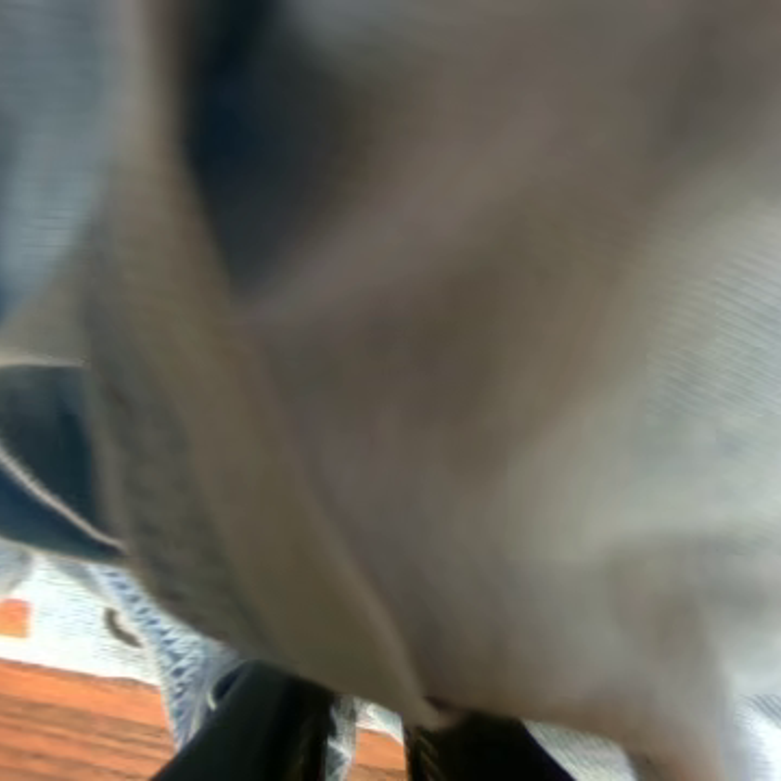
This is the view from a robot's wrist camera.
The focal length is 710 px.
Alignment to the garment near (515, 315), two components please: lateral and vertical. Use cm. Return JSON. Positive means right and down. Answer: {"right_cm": 1.4, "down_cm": -5.1}
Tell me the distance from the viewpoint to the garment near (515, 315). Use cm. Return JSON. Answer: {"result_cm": 6.3}
